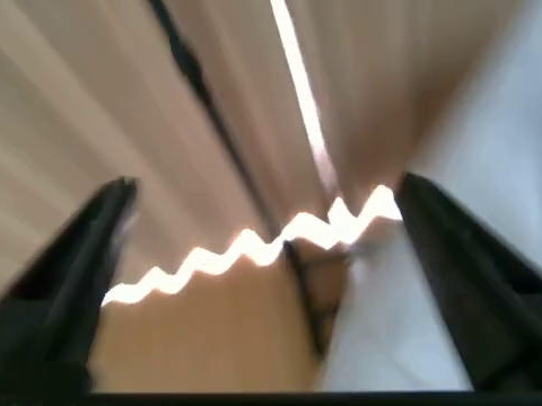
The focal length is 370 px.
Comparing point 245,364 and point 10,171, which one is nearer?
point 10,171

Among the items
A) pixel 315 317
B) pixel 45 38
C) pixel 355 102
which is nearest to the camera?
pixel 45 38

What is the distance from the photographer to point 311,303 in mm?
1072

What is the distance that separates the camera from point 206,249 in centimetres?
111.2

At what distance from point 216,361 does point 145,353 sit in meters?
0.254

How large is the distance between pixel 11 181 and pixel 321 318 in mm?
849

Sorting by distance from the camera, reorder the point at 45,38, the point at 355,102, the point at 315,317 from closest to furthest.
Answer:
the point at 45,38
the point at 355,102
the point at 315,317

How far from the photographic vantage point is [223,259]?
1174mm

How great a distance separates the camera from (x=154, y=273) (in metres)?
1.174

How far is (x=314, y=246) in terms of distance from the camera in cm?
117.3

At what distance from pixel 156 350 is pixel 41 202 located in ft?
1.954

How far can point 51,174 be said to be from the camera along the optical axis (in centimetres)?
76.5

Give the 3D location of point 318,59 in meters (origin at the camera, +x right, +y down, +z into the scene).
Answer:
(0.086, -0.264, 0.683)

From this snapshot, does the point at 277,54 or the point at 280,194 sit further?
the point at 280,194

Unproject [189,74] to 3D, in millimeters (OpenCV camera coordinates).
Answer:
(-116, -181, 511)

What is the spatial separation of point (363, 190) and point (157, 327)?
0.779 metres

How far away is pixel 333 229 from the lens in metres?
1.156

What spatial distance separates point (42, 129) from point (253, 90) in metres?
0.414

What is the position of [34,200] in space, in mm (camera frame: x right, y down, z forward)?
(-550, -7, 809)

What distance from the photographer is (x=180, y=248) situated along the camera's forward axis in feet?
3.559

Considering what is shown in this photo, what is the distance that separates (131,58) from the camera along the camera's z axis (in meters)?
0.594

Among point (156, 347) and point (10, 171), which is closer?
point (10, 171)

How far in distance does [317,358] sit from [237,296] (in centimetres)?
30.5
